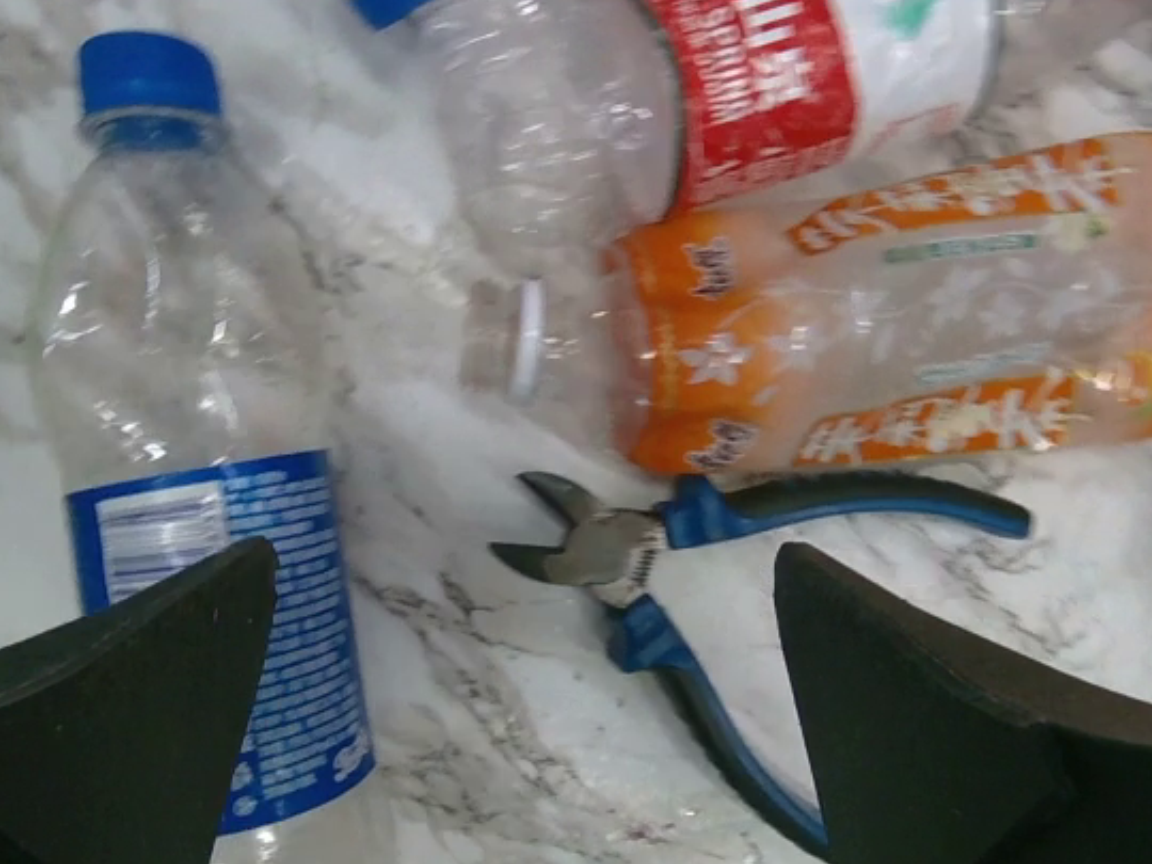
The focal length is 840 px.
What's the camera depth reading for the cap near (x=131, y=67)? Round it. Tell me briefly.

I'd estimate 18 cm.

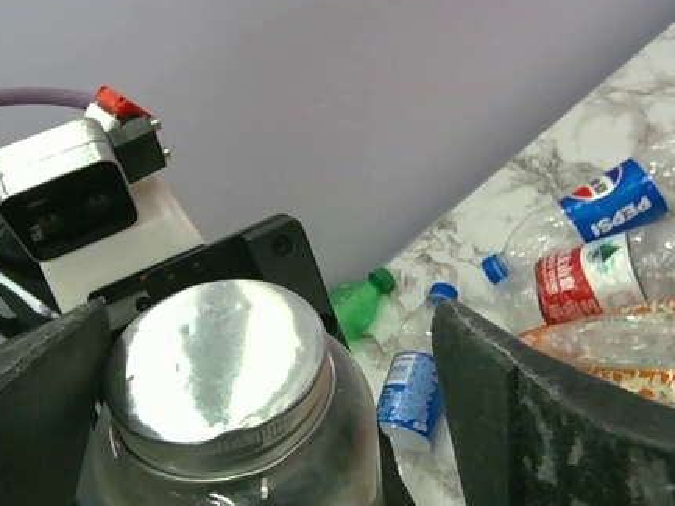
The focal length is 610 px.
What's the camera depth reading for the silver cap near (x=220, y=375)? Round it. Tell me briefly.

I'd estimate 13 cm.

